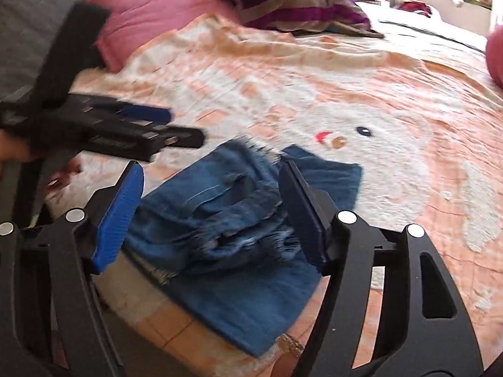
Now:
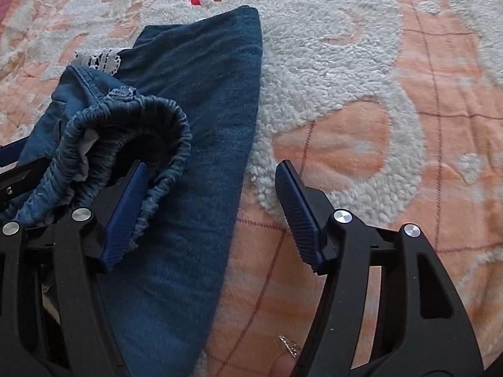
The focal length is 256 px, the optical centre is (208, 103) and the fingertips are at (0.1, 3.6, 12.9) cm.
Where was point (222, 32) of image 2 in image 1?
[345, 174]
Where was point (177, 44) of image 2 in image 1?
[316, 168]
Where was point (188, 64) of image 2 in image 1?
[320, 182]
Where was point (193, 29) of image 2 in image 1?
[329, 164]
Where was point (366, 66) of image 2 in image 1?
[401, 217]
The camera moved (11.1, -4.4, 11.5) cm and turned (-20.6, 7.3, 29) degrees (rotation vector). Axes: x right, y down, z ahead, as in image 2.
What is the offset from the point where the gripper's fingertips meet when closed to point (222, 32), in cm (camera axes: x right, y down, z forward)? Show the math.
Same point in image 1: (345, 174)
Lens distortion: too large to triangulate
Estimated depth ≈ 15.9 cm
Right of the camera = (x - centre x) × depth / focal length = (222 - 208) × 15.9 / 256 = 0.9 cm
Down from the camera = (y - centre y) × depth / focal length = (32 - 103) × 15.9 / 256 = -4.4 cm
From the fingertips = (right, down, depth) - fingertips = (0.9, -4.4, 15.9) - (0.1, 3.6, 12.9) = (0.8, -8.0, 3.0) cm
Would the fingertips close on that exact spot? no
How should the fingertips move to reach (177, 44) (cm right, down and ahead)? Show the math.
Same point in image 1: (316, 168)
Lens distortion: too large to triangulate
Estimated depth ≈ 17.6 cm
Right of the camera ≈ -2.2 cm
Down from the camera ≈ -4.2 cm
From the fingertips = (right, down, depth) - fingertips = (-2.2, -4.2, 17.6) - (0.1, 3.6, 12.9) = (-2.3, -7.8, 4.7) cm
Would the fingertips close on that exact spot? no
